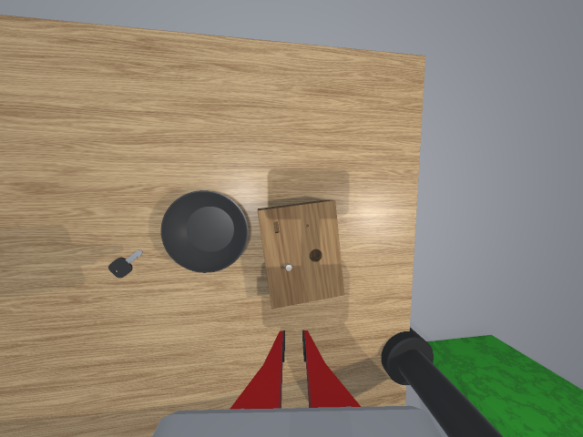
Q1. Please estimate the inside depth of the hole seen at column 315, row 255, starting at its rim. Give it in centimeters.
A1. 2 centimetres.

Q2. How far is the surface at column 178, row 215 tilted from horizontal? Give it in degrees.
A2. 47 degrees.

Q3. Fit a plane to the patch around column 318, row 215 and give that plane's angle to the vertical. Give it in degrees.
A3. 90 degrees.

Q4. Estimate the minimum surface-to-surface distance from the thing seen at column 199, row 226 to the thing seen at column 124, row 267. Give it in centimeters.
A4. 5 centimetres.

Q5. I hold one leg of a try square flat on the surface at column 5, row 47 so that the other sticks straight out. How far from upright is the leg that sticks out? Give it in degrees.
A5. 0 degrees.

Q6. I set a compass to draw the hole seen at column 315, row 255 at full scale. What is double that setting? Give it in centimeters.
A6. 2 centimetres.

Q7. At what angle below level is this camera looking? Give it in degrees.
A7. 80 degrees.

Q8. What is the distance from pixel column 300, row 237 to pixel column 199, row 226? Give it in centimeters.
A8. 15 centimetres.

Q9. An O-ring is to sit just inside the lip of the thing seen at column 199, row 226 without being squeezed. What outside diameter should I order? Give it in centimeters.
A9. 11 centimetres.

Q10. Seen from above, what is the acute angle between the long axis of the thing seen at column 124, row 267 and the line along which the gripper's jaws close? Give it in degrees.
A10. 37 degrees.

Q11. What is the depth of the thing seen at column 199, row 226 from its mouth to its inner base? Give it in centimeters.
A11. 3 centimetres.

